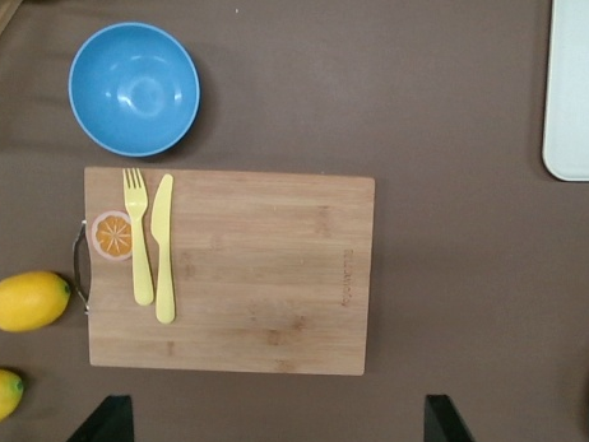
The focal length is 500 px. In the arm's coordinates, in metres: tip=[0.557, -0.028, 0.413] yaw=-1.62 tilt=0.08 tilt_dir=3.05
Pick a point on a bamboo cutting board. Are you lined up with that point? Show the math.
Bamboo cutting board: pixel (272, 249)
Where the gripper would land: (303, 212)
Error right in the picture ≈ -0.038 m
Error up in the picture ≈ -0.042 m
Picture right, in the arm's axes = (cos(yaw), sin(yaw)) = (cos(-1.62), sin(-1.62)) = (-0.049, -0.999)
Picture up, in the arm's axes = (-sin(yaw), cos(yaw)) = (0.999, -0.049)
Move = error right × picture right + error up × picture up = -0.038 × (-0.049, -0.999) + (-0.042) × (0.999, -0.049) = (-0.040, 0.040) m
New position = tip + move = (0.557, -0.028) + (-0.040, 0.040) = (0.517, 0.012) m
Length of the move = √((-0.040)² + 0.040²) = 0.057 m
Lined up (within 0.02 m)? 0.057 ≥ 0.02, so no
